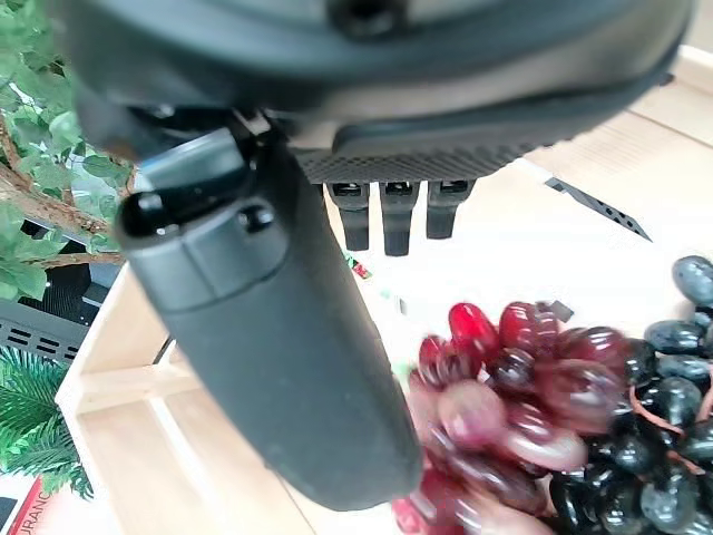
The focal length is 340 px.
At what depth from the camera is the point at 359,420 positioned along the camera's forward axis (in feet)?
0.232

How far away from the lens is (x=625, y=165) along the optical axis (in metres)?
0.174

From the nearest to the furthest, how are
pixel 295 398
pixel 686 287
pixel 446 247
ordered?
1. pixel 295 398
2. pixel 686 287
3. pixel 446 247

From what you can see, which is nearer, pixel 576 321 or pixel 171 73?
pixel 171 73

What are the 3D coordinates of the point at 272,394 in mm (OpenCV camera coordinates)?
(-15, 22, 62)

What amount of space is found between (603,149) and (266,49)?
8.10 inches

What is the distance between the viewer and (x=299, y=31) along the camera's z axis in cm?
3.9

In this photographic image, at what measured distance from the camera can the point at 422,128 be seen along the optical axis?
54 mm

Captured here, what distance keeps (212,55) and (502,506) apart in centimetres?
18.3

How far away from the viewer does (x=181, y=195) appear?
0.176 ft

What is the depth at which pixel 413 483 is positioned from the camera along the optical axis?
0.090m

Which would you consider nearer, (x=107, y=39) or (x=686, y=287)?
(x=107, y=39)

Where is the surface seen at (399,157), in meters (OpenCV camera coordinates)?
(0.010, -0.027, 0.076)

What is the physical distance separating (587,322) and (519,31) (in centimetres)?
18.5

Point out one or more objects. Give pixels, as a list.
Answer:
- black grapes [656, 447]
- red grapes [513, 378]

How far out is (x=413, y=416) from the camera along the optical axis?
17.1cm

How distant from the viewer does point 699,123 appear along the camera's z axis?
0.155 m

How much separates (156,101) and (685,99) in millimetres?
220
